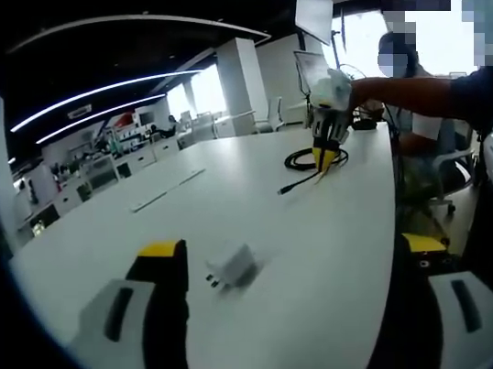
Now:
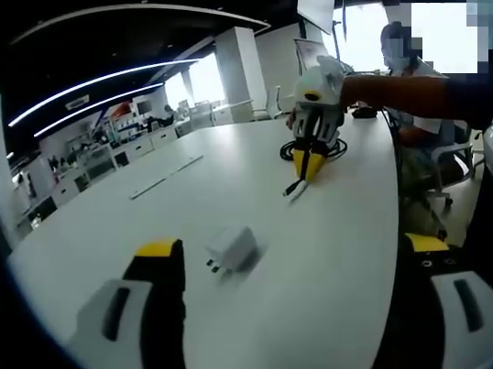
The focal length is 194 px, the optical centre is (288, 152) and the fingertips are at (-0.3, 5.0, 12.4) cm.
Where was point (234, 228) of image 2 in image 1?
[234, 243]
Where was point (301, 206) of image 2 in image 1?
[301, 214]
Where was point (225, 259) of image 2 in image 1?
[224, 274]
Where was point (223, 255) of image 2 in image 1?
[222, 270]
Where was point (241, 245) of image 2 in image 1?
[239, 261]
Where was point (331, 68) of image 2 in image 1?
[338, 81]
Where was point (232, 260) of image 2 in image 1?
[230, 275]
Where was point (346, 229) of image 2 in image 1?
[345, 239]
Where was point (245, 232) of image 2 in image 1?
[243, 249]
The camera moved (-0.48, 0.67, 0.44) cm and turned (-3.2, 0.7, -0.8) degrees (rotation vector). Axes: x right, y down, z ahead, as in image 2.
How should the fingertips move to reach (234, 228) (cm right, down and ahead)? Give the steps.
In image 1: (234, 243)
Lens distortion: too large to triangulate
Estimated depth ≈ 20.0 cm
Right of the camera ≈ -6.0 cm
Down from the camera ≈ 8.5 cm
Offset = (right, down, depth) - fingertips = (-6.0, 8.5, 20.0) - (-0.3, 5.0, 12.4) = (-5.7, 3.5, 7.6) cm
Would closing now pinch that exact spot? no
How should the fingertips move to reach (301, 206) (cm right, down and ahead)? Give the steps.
In image 1: (301, 214)
Lens distortion: small
Corrected for the turn = (301, 214) rotated by (3.2, -0.7, 0.8) degrees = (298, 202)
Shift in y = 202 - 206 = -4 px, too small to triangulate
Estimated depth ≈ 27.8 cm
Right of the camera ≈ 1.9 cm
Down from the camera ≈ 7.9 cm
Offset = (right, down, depth) - fingertips = (1.9, 7.9, 27.8) - (-0.3, 5.0, 12.4) = (2.2, 2.9, 15.4) cm
Would closing now pinch that exact spot? no
